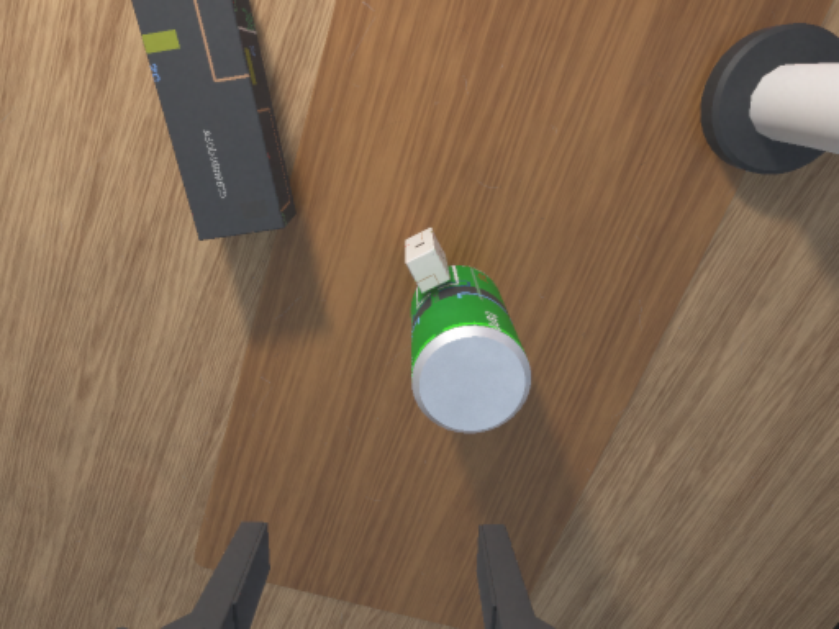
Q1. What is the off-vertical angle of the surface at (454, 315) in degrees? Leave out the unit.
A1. 0

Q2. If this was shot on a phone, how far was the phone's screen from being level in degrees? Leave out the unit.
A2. 21

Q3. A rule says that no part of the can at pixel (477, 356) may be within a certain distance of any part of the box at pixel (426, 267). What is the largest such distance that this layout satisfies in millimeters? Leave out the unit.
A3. 6

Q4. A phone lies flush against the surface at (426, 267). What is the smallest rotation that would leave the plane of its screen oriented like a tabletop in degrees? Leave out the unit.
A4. 0

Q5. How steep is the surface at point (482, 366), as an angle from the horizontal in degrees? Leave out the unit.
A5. 0

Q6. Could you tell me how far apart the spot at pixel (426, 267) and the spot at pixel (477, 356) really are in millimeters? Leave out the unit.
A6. 76

